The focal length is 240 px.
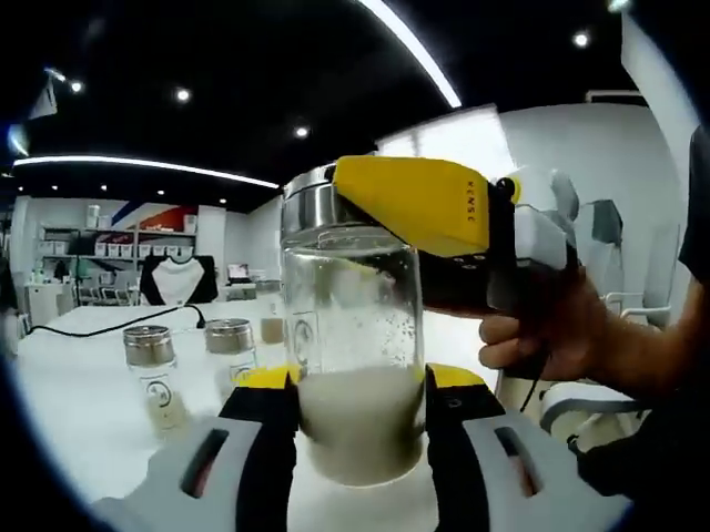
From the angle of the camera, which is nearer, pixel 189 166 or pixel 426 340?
pixel 426 340

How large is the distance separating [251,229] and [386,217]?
5.691 meters

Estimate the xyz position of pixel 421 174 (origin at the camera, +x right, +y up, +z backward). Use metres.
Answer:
(0.015, 0.023, -0.056)

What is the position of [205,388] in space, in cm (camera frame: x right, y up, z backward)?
(-17.8, -14.1, -19.2)

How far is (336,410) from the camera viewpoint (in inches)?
2.93

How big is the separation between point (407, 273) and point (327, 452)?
0.276 feet

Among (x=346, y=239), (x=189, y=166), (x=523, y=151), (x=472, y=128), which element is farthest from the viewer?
(x=189, y=166)

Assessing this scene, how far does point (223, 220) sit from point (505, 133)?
5421mm

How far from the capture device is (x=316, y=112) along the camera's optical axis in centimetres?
249.5

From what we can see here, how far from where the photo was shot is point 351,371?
0.075 metres

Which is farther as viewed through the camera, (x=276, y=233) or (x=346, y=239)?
(x=276, y=233)

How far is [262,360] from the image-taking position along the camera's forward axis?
1.008ft

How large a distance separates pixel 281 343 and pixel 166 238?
193.38 inches

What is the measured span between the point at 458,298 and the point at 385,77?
270.2 centimetres

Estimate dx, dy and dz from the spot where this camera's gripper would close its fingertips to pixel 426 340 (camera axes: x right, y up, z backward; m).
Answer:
(0.121, -0.092, -0.281)

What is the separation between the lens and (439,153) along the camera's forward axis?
234.0 cm

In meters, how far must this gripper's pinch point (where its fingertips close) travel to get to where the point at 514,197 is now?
0.142

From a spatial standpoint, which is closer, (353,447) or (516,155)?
(353,447)

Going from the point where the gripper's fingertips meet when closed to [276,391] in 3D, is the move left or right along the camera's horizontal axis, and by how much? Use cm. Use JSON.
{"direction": "left", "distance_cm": 3.3}

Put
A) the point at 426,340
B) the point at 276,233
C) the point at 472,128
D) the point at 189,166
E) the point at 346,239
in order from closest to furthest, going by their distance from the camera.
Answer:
the point at 346,239, the point at 426,340, the point at 472,128, the point at 189,166, the point at 276,233

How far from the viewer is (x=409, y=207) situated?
0.184 ft

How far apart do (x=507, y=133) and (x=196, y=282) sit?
2928 mm

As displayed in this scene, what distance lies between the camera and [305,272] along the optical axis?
7.8cm

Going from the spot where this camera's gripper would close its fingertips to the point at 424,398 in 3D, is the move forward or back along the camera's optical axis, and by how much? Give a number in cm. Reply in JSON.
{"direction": "back", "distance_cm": 3.8}

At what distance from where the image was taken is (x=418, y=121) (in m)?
2.470

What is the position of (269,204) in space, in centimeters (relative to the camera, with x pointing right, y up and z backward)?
(-200.3, 127.9, -460.6)

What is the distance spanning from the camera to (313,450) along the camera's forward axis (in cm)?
8.0
